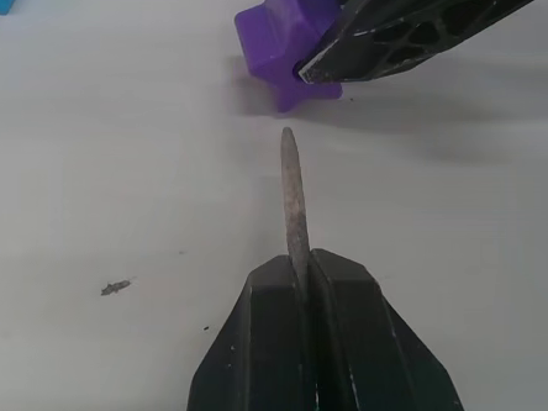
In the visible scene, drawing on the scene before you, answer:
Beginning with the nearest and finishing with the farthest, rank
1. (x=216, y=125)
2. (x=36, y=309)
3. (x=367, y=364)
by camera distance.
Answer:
(x=367, y=364) → (x=36, y=309) → (x=216, y=125)

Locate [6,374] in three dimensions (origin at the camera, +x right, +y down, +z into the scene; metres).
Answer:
(-0.059, 0.037, 0.103)

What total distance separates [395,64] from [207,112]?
5.7 cm

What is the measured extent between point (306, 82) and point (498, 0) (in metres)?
0.05

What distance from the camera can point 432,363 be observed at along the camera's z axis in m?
0.07

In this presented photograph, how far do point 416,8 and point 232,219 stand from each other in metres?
0.07

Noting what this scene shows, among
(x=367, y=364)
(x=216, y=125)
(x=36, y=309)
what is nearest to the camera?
(x=367, y=364)

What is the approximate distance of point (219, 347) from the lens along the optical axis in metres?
0.07

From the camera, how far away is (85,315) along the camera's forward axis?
0.11m

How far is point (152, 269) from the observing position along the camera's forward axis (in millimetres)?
119

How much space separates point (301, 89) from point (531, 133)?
7.4cm

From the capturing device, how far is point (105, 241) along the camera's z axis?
123 mm

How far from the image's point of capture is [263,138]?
147 mm

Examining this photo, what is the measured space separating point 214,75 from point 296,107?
0.098 feet

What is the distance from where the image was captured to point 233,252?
12.3 centimetres

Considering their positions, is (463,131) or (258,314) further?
(463,131)

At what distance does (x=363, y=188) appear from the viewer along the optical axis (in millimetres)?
138

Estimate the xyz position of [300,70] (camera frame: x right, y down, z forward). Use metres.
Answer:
(0.007, -0.037, 0.137)

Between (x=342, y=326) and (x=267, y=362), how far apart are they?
0.49 inches

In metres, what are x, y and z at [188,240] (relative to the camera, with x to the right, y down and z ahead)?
(-0.022, 0.009, 0.125)

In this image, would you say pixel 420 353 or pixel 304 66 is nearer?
pixel 420 353

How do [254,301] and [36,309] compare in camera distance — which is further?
[36,309]

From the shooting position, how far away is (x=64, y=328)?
0.11m
